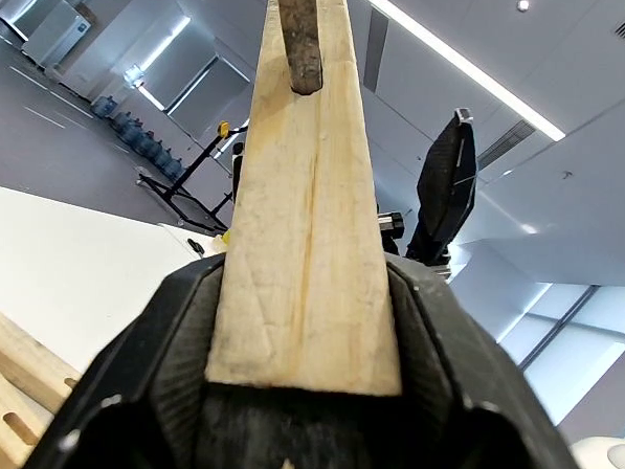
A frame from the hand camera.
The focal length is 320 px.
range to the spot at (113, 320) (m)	0.435
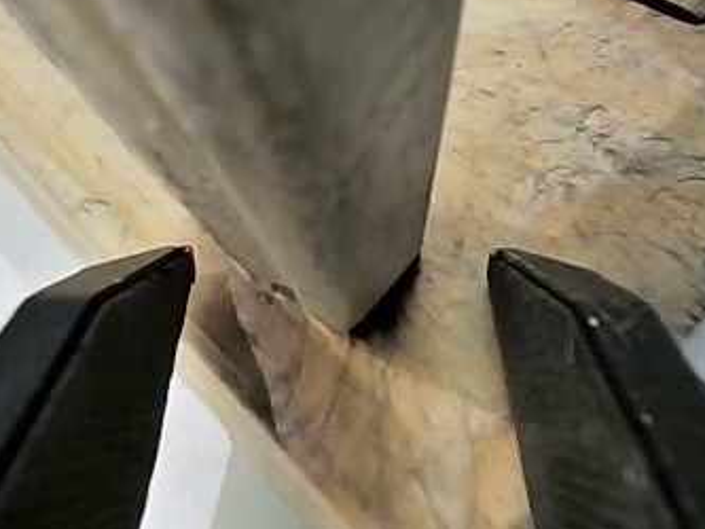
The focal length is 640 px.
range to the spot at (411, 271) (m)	0.107
